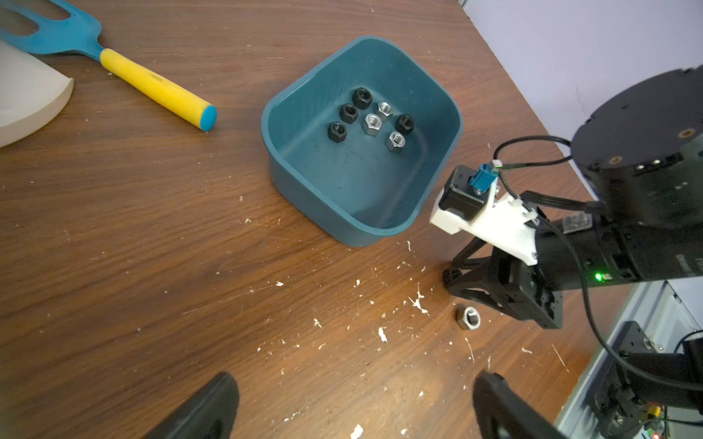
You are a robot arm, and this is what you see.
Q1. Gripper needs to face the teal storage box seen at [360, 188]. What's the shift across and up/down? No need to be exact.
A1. Right 1 centimeter, up 0 centimeters

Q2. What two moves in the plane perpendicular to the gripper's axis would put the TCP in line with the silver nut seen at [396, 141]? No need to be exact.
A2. Right 6 centimeters, then up 5 centimeters

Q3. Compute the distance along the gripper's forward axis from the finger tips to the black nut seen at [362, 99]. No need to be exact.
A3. Approx. 32 centimeters

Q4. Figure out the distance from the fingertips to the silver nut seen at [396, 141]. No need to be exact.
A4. Approx. 32 centimeters

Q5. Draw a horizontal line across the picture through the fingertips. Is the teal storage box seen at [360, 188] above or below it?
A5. Above

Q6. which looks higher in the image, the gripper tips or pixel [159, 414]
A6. The gripper tips

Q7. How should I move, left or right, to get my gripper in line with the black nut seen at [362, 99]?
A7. Right

